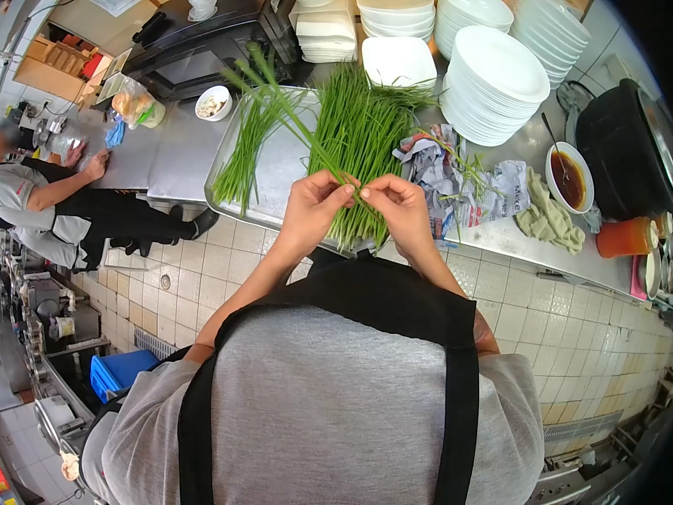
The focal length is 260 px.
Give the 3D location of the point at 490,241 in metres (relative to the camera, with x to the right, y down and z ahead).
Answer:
(0.334, -0.027, 0.485)

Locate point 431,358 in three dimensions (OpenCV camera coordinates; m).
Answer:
(0.079, 0.083, 0.187)

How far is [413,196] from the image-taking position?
30.8 cm

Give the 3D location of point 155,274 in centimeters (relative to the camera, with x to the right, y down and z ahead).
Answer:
(-138.8, 16.0, 164.5)

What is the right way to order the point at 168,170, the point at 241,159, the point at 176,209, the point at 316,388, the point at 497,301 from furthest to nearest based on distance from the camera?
the point at 176,209, the point at 497,301, the point at 168,170, the point at 241,159, the point at 316,388

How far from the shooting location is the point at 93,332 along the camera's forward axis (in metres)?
1.668

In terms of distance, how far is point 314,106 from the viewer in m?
0.552

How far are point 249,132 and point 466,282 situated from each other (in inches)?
50.33

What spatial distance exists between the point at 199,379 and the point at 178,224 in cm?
169.4

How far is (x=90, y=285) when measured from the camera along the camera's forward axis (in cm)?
188.7

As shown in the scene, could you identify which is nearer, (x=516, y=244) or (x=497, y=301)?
(x=516, y=244)

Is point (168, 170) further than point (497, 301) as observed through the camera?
No

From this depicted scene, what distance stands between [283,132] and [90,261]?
1.582 meters

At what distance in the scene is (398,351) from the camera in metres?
0.196

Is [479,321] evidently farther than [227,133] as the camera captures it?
No

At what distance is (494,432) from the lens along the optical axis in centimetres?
13.1

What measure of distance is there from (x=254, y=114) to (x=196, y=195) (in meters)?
0.260

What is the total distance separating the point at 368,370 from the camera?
191 mm

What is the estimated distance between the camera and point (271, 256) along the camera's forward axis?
0.996 ft

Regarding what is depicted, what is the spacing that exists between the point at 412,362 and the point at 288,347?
0.340ft

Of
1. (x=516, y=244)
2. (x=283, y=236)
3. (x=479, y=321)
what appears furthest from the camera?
(x=516, y=244)

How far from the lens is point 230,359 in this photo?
19.3cm

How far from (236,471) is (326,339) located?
0.129 meters
